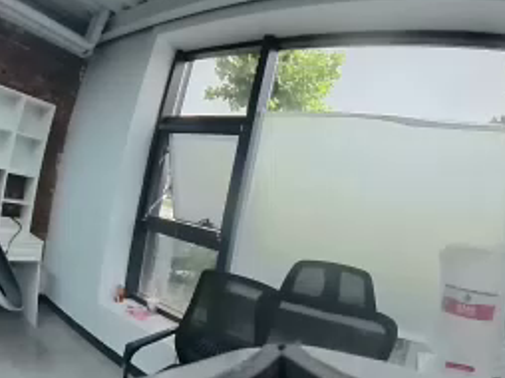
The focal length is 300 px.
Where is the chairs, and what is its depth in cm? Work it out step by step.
Pixel: (289, 305)
Edge pixels: (265, 298), (385, 315)
Apparent span = √((385 - 265)² + (315 - 298)²) = 121 px
Actual span ≈ 44.7 cm
Distance = focal length · actual span / apparent span = 300 · 44.7 / 121 = 110.8 cm
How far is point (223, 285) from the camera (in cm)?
150.0
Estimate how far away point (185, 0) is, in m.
1.94
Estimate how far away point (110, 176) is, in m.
2.18
